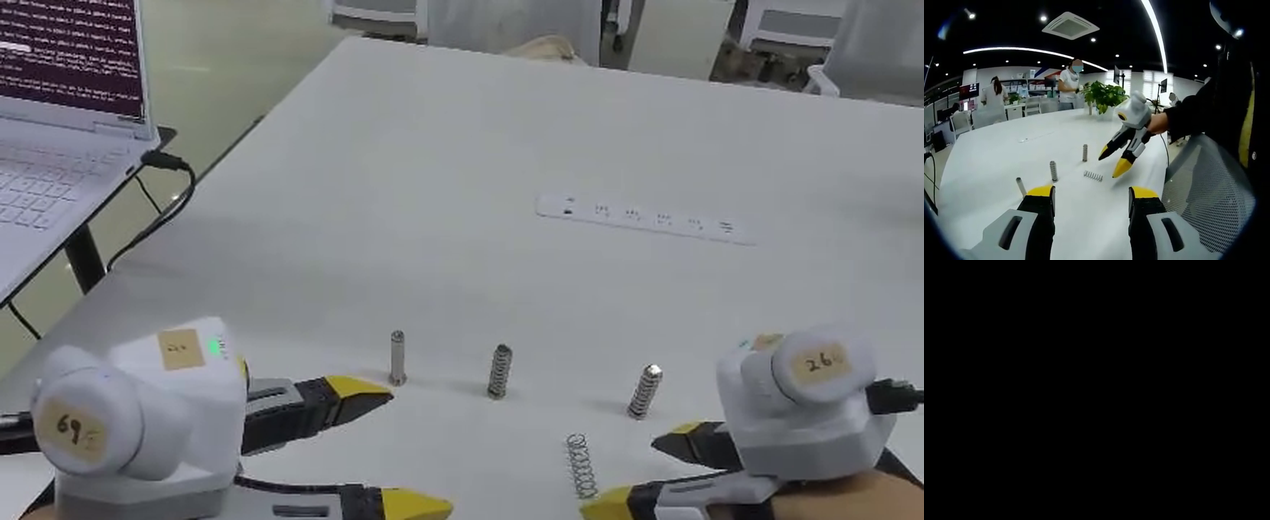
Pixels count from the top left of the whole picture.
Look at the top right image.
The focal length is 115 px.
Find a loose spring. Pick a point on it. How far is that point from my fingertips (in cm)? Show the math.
Where the fingertips would meet: pixel (1097, 188), depth: about 11.6 cm
Loose spring: pixel (1093, 175), depth: about 30.0 cm
Ahead = object depth - fingertip depth = 30.0 - 11.6 = 18.4 cm
Right of the fingertips: about -0.6 cm
Down from the fingertips: about 5.2 cm
Total distance = sqrt(ahead^2 + right^2 + down^2) = sqrt(18.4^2 + (-0.6)^2 + 5.2^2) = 19.1 cm
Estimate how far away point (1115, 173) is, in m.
0.240
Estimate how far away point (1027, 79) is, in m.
4.217
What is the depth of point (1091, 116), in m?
1.115
